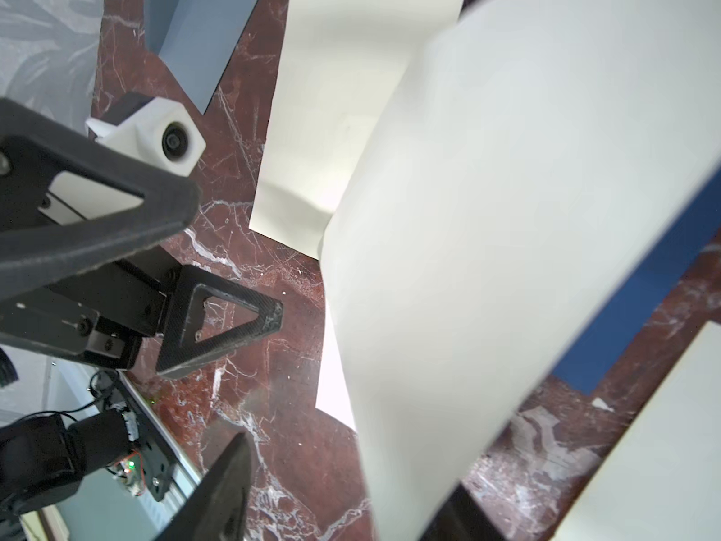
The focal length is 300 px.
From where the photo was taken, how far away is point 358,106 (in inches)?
8.94

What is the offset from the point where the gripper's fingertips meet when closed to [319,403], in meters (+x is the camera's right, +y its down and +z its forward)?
(-0.026, 0.055, 0.162)

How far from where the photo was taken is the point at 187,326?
17.6 cm

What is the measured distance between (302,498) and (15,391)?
660 millimetres

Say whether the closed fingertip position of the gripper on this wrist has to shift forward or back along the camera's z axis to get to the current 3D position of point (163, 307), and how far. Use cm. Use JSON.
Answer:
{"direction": "forward", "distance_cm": 8.5}

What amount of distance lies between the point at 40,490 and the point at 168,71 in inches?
17.37

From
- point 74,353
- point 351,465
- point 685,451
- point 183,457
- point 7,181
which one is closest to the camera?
point 7,181

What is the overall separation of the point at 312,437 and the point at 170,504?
26.0cm

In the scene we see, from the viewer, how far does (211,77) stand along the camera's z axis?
0.972 feet

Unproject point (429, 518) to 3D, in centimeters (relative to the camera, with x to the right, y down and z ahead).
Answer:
(1.8, 6.1, 8.2)

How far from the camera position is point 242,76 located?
27.9 cm

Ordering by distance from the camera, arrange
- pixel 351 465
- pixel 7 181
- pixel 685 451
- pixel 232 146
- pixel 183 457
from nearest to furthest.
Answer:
pixel 7 181, pixel 685 451, pixel 351 465, pixel 232 146, pixel 183 457

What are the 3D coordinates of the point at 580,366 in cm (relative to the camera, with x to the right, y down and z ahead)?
(11.7, 4.8, 17.8)

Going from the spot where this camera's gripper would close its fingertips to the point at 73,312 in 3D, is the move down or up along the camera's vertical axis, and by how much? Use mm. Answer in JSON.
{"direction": "up", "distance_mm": 34}

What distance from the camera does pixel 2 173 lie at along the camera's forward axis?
8.4cm

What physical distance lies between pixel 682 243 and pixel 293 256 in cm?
23.2

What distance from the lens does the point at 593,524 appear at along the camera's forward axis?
177mm

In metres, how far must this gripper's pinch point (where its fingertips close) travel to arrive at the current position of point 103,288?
0.138

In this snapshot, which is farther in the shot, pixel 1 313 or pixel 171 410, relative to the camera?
pixel 171 410

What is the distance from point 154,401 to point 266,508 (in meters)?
0.206

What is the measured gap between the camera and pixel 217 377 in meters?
0.313

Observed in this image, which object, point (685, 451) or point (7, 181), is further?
point (685, 451)

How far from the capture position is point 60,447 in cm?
30.1

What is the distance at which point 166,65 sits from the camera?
32.6cm

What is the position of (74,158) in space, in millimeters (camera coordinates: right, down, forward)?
(-92, -33, 88)

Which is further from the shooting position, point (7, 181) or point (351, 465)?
point (351, 465)

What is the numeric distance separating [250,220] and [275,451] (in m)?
0.205
